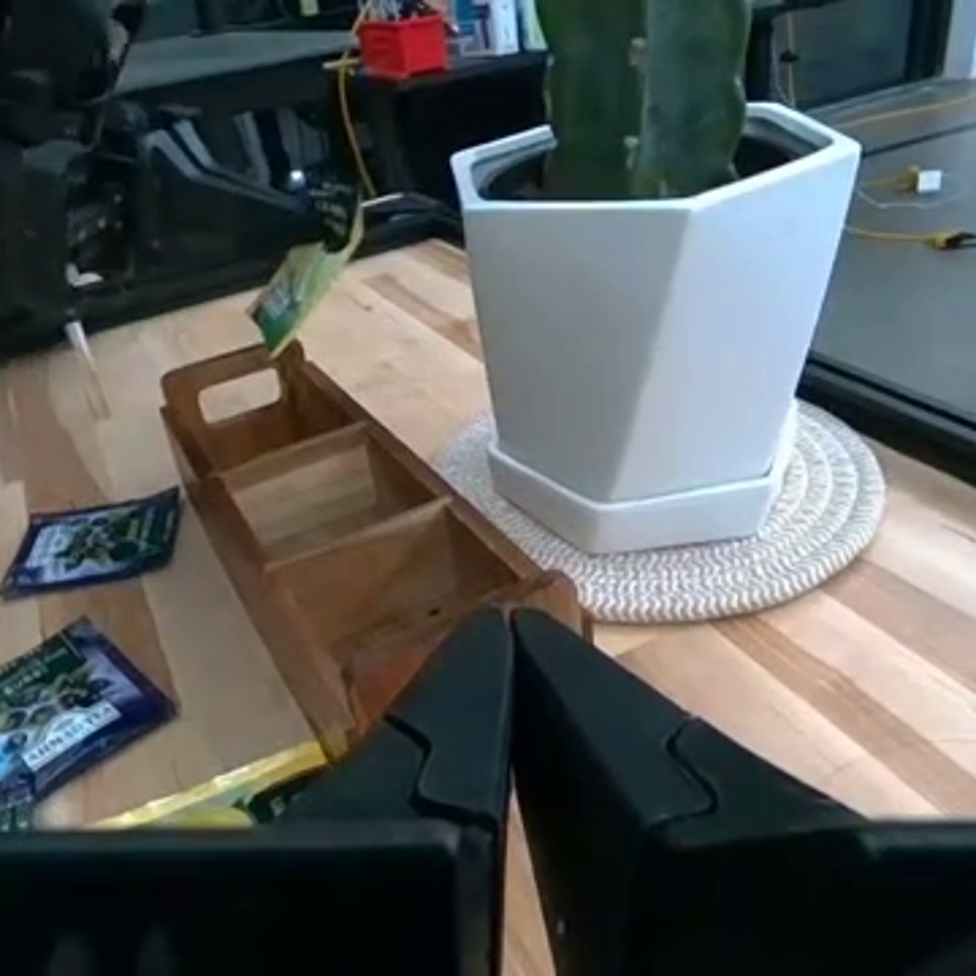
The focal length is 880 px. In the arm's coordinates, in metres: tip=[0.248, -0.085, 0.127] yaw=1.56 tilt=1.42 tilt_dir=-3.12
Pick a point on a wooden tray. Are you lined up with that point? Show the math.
Wooden tray: pixel (361, 557)
Spot straight below the gripper: below the picture
Gap right in the picture ≈ -0.054 m
Gap up in the picture ≈ 0.167 m
Picture right, in the arm's axes = (cos(yaw), sin(yaw)) = (cos(1.56), sin(1.56)) = (0.011, 1.000)
Picture up, in the arm's axes = (-sin(yaw), cos(yaw)) = (-1.000, 0.011)
Move = gap right × picture right + gap up × picture up = -0.054 × (0.011, 1.000) + 0.167 × (-1.000, 0.011) = (-0.168, -0.052) m
New position = tip + move = (0.248, -0.085) + (-0.168, -0.052) = (0.080, -0.137) m
Length of the move = √((-0.168)² + (-0.052)²) = 0.176 m
Lined up (within 0.02 m)? 0.176 ≥ 0.02, so no
